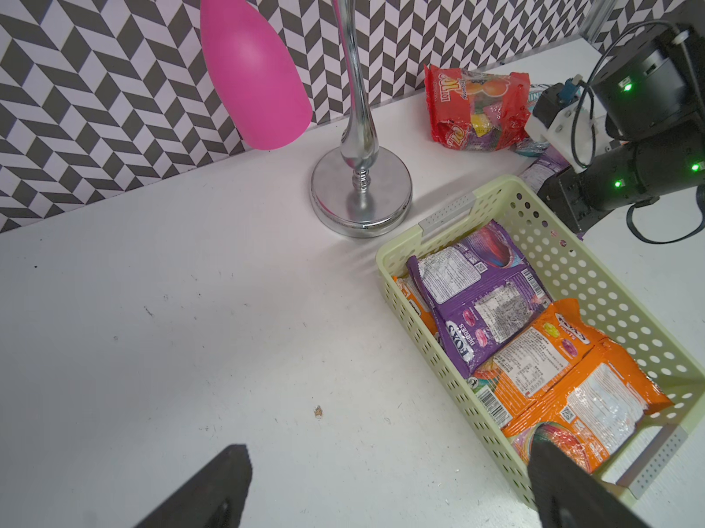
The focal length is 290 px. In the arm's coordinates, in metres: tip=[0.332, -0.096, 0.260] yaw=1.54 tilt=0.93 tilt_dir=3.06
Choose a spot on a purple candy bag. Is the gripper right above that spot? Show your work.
Purple candy bag: at (476, 291)
Going straight down, the gripper lands at: (363, 441)
Error right in the picture: about 0.126 m
Error up in the picture: about 0.142 m
Picture right, in the arm's axes = (cos(yaw), sin(yaw)) = (cos(1.54), sin(1.54)) = (0.031, 1.000)
Picture up, in the arm's axes = (-sin(yaw), cos(yaw)) = (-1.000, 0.031)
Move = error right * picture right + error up * picture up = 0.126 * (0.031, 1.000) + 0.142 * (-1.000, 0.031) = (-0.138, 0.130) m
Goal = tip + move = (0.332, -0.096) + (-0.138, 0.130) = (0.194, 0.034) m
Distance to move = sqrt((-0.138)^2 + 0.130^2) = 0.190 m
Lined up (within 0.02 m)? 0.190 >= 0.02, so no
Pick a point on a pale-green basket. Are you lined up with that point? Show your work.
Pale-green basket: at (614, 291)
Going straight down, the gripper lands at: (363, 441)
Error right in the picture: about 0.264 m
Error up in the picture: about 0.134 m
Picture right, in the arm's axes = (cos(yaw), sin(yaw)) = (cos(1.54), sin(1.54)) = (0.031, 1.000)
Picture up, in the arm's axes = (-sin(yaw), cos(yaw)) = (-1.000, 0.031)
Move = error right * picture right + error up * picture up = 0.264 * (0.031, 1.000) + 0.134 * (-1.000, 0.031) = (-0.126, 0.268) m
Goal = tip + move = (0.332, -0.096) + (-0.126, 0.268) = (0.206, 0.172) m
Distance to move = sqrt((-0.126)^2 + 0.268^2) = 0.296 m
Lined up (within 0.02 m)? 0.296 >= 0.02, so no
